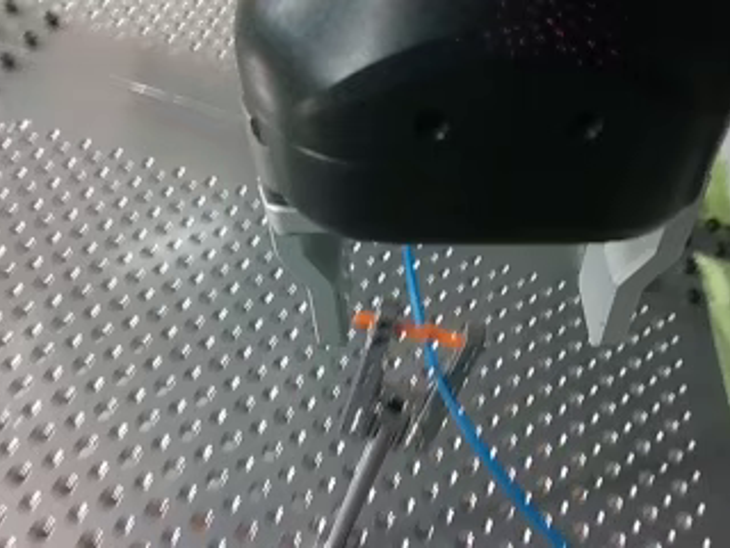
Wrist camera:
(1) distance camera the point at column 65, row 160
In mm, please. Answer in JSON.
Solution: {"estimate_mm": 442}
(2) distance from camera to the point at column 55, row 368 (mm)? Answer in JSON.
Solution: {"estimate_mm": 347}
(3) Measure the straight-line distance from the point at column 55, row 368 to the point at column 65, row 160. In mm, please. Answer in JSON.
Solution: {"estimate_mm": 152}
(4) If I drew a straight line from the point at column 90, row 160 to the point at column 229, row 108, how long would it be (mm)? Answer in JSON.
Solution: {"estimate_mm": 106}
(5) The point at column 229, row 108 — depth (mm)? Answer in JSON.
Solution: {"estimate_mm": 510}
(6) Looking at this photo, what's the depth of the point at column 377, row 441 (mm)? Answer in JSON.
Solution: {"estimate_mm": 237}
(7) what is distance of the point at column 343, row 396 to the camera
In mm, please. Answer in JSON.
Solution: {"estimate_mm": 367}
(8) Figure out whether the point at column 90, row 160 or the point at column 357, row 457 is nearer the camera. Answer in JSON.
Solution: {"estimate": "point at column 357, row 457"}
